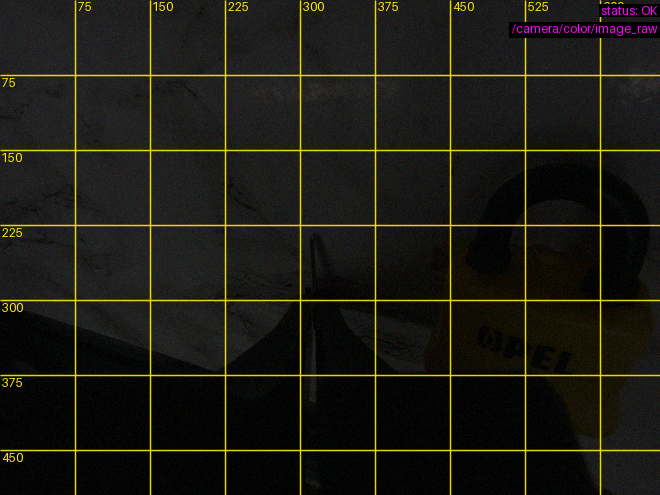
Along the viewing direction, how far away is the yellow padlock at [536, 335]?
Approx. 3.6 inches.
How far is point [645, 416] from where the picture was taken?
Approx. 5.1 inches.
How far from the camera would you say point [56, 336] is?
Approx. 12.2 inches.
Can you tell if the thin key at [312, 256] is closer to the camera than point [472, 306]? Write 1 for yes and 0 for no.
0
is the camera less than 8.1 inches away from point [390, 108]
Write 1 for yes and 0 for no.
1
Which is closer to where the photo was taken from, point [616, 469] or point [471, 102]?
Point [471, 102].
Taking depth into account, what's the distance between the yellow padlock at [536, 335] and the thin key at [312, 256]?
Approx. 2.9 inches.
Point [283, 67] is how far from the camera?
Approx. 4.1 inches.
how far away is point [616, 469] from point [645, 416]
Approx. 1.5 inches.
